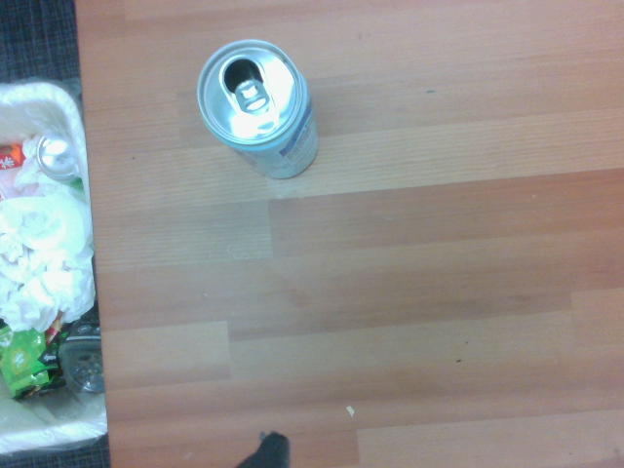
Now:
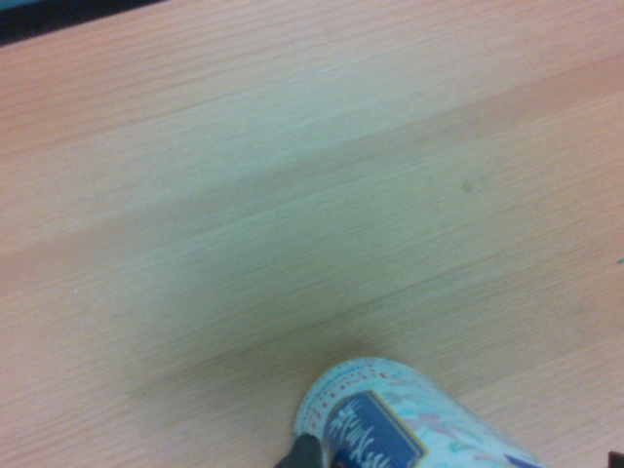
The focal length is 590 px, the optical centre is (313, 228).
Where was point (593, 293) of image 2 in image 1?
[387, 104]
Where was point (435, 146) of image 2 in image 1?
[329, 19]
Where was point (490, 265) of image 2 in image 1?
[341, 79]
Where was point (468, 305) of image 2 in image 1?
[326, 95]
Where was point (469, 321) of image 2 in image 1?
[324, 102]
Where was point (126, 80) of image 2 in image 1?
out of view
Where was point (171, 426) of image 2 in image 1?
[184, 112]
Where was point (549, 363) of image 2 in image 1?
[357, 130]
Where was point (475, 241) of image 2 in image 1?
[337, 67]
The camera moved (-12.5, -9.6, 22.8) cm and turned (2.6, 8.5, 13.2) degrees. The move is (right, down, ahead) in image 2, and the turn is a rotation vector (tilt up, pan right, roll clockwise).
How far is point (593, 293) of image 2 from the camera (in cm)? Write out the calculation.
Same point in image 1: (387, 104)
Lens distortion: small
With the camera's turn undone = (387, 104) rotated by (-2.6, -8.5, -13.2) degrees = (273, 129)
Shift in x = 273 − 593 = -320 px
Pixels from centre = 273 − 313 = -40 px
Depth = (focal length × move right − pixels from centre × move ahead) / shift = (590 × (-12.5) − (-40) × 22.8) / (-320) = (-7375 − (-912)) / (-320) = -6463 / (-320) = 20.2 cm
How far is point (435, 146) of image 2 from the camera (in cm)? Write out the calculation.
Same point in image 1: (329, 19)
Lens distortion: small
With the camera's turn undone = (329, 19) rotated by (-2.6, -8.5, -13.2) degrees = (197, 58)
Shift in x = 197 − 435 = -238 px
Pixels from centre = 197 − 313 = -116 px
Depth = (focal length × move right − pixels from centre × move ahead) / shift = (590 × (-12.5) − (-116) × 22.8) / (-238) = (-7375 − (-2644.8)) / (-238) = -4730.2 / (-238) = 19.9 cm
